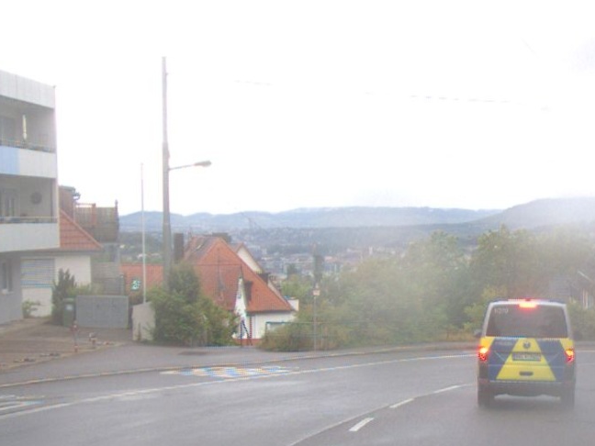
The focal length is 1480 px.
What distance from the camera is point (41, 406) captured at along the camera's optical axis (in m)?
25.8

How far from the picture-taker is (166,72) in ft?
183

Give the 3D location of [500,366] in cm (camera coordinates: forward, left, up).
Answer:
(2655, -366, -248)

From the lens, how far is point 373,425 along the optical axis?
21032 mm

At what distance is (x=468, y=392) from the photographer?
29579 mm

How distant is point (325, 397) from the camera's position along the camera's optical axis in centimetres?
2821

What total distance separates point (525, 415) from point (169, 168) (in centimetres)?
3377

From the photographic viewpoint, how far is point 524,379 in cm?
2642

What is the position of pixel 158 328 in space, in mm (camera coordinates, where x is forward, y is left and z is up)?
(55395, 5053, -3695)

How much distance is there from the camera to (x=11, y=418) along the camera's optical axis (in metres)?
23.5

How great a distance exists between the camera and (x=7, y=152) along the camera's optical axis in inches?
2270

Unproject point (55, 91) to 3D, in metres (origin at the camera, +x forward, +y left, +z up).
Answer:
(64.48, 10.01, 5.21)

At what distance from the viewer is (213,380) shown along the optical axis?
113 feet
